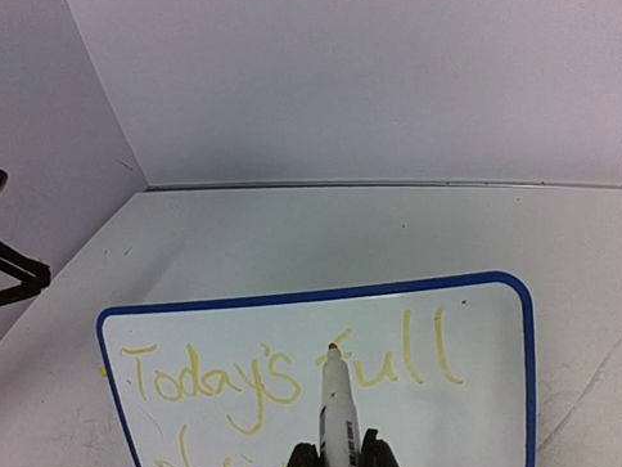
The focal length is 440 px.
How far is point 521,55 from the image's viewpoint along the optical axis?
20.69 inches

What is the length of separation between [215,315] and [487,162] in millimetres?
526

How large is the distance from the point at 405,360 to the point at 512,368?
0.203 ft

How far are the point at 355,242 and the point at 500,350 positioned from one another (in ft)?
1.274

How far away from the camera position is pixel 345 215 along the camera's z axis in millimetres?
665

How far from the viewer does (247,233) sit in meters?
0.702

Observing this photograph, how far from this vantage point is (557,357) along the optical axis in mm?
374

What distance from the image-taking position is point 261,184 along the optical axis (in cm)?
87.0

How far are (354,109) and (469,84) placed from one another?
7.50 inches

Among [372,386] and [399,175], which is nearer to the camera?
[372,386]

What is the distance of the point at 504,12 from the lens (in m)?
0.498

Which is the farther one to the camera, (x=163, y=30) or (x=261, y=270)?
(x=163, y=30)

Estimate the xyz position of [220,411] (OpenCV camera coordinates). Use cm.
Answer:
(-6.3, 12.0, 28.1)

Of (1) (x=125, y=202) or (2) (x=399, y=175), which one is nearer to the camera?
(2) (x=399, y=175)

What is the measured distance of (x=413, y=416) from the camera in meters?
0.243

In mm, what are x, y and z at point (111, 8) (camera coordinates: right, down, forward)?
(-400, -442, 740)

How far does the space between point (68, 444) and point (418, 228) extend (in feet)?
1.768

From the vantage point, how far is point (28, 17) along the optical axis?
0.704 metres

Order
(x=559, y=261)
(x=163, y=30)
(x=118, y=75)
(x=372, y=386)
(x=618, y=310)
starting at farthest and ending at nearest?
(x=118, y=75)
(x=163, y=30)
(x=559, y=261)
(x=618, y=310)
(x=372, y=386)

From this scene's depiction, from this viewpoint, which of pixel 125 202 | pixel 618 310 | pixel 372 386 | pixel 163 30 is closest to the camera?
pixel 372 386

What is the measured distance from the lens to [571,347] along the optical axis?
376 millimetres

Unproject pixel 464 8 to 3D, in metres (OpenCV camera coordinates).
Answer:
(0.202, -0.304, 0.519)

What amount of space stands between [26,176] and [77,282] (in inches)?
9.43
